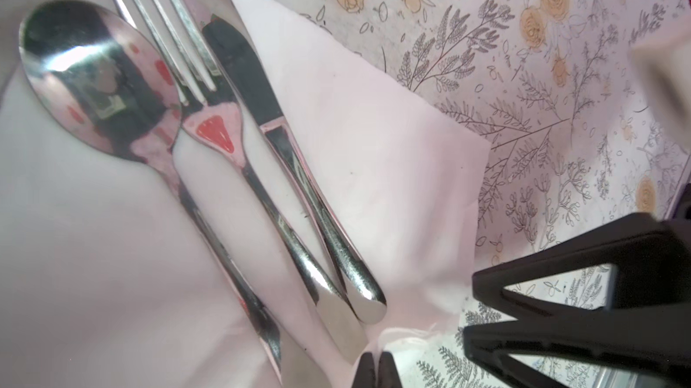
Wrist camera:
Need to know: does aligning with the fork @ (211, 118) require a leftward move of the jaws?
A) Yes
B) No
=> A)
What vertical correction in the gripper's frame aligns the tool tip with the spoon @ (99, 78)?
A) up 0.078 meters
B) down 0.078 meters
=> A)
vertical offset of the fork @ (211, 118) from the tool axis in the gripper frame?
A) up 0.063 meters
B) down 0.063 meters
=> A)
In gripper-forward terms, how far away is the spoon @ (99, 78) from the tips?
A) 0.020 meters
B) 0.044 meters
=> B)
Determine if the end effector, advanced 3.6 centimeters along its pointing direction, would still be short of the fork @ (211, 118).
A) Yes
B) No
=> A)
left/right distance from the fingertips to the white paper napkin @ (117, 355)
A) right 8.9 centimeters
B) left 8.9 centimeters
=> B)
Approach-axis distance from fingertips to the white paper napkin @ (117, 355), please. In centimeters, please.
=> 0.7 centimeters.
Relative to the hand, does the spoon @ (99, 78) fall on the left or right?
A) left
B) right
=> A)
